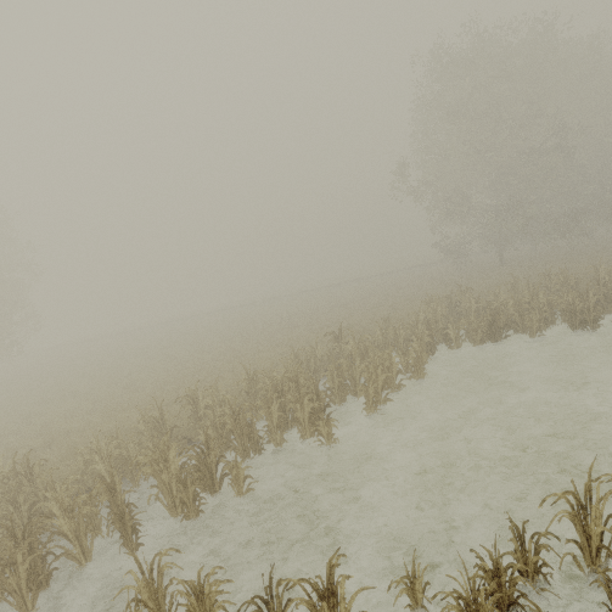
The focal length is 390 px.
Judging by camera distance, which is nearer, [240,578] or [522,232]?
[240,578]

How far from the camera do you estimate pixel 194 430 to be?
39.6 feet

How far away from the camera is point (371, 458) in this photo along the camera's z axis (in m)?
9.78

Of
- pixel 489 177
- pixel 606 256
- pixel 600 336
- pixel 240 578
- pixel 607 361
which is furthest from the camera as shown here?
pixel 489 177

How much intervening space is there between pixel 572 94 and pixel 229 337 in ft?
104

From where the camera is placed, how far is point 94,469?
10.8m

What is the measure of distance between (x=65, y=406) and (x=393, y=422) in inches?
660

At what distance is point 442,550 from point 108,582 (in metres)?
6.22

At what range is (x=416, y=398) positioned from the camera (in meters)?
12.6

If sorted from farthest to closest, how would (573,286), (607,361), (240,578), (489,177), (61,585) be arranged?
(489,177)
(573,286)
(607,361)
(61,585)
(240,578)

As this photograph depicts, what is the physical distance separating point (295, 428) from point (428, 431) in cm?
411

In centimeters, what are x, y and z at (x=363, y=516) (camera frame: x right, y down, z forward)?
(119, 434, 778)

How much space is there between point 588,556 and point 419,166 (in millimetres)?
33149

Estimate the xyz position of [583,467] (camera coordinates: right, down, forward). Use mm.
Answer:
(5716, 3341, 7454)

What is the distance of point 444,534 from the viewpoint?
22.2 ft

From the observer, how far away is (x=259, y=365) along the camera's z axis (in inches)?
723

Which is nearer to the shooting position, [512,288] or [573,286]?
[573,286]

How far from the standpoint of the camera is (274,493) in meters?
9.14

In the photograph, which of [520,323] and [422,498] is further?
[520,323]

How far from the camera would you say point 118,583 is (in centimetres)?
740

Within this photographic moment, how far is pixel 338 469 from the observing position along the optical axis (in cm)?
959

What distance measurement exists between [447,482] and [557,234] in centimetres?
2660
